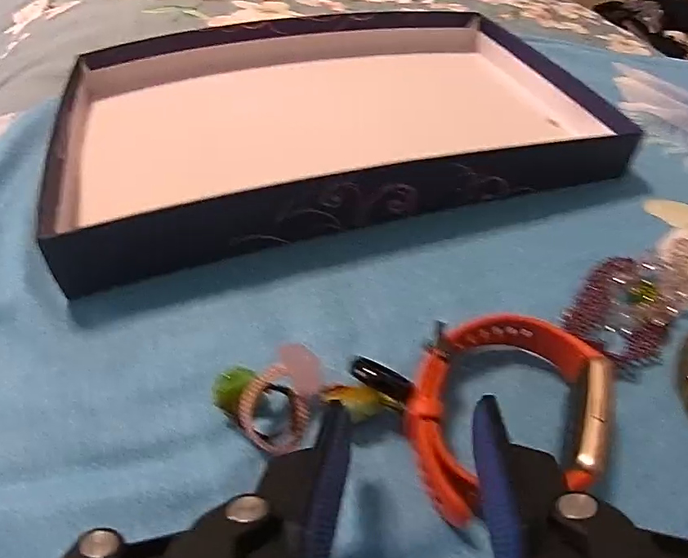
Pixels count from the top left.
What depth does the camera see pixel [664, 510] at in centimetres? Answer: 12.7 centimeters
Is pixel [412, 553] more in the foreground than pixel [552, 211]? Answer: yes
What's farther from the viewpoint: pixel [558, 249] or pixel [172, 511]? Answer: pixel [558, 249]
Is it pixel [449, 224] or pixel [417, 491] that's closer to the camera? Answer: pixel [417, 491]
distance from pixel [172, 511] to pixel [552, 211] in centimetres? Answer: 20.7 centimeters
